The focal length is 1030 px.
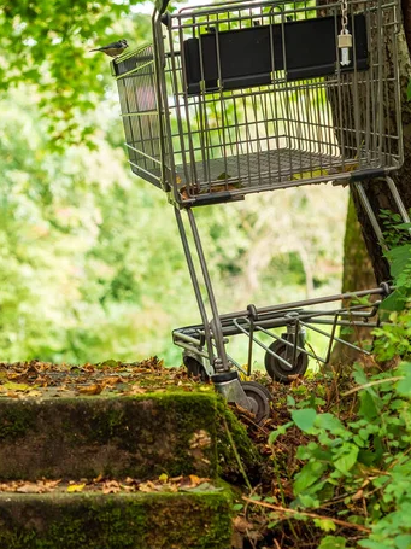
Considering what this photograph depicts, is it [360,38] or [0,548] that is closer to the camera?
[0,548]

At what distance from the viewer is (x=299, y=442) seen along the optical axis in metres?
3.60

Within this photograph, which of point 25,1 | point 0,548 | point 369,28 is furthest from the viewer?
point 25,1

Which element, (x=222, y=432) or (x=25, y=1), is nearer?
(x=222, y=432)

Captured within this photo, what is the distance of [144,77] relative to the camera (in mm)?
4619

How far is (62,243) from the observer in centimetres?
1995

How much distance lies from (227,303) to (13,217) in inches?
234

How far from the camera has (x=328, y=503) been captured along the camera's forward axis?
9.56ft

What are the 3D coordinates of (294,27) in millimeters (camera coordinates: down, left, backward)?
(-926, -334, -3886)

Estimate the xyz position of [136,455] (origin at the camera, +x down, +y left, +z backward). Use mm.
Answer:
(550, 209, -3124)

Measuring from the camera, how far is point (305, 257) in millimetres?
21242

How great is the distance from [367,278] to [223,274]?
1662cm

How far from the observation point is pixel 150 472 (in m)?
3.12

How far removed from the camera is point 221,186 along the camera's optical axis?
3.96m

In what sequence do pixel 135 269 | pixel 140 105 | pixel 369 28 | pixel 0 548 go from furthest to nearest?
pixel 135 269 → pixel 140 105 → pixel 369 28 → pixel 0 548

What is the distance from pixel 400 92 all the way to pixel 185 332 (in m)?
1.44

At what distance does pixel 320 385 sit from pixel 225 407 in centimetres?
89

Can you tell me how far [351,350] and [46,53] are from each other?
491cm

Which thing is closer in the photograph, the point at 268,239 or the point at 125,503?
the point at 125,503

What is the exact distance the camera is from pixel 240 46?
383 centimetres

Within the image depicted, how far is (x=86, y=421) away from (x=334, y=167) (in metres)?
1.53

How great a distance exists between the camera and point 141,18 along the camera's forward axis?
20.5 m

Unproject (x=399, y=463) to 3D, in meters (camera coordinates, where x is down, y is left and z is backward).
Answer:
(0.50, -0.51, -2.70)
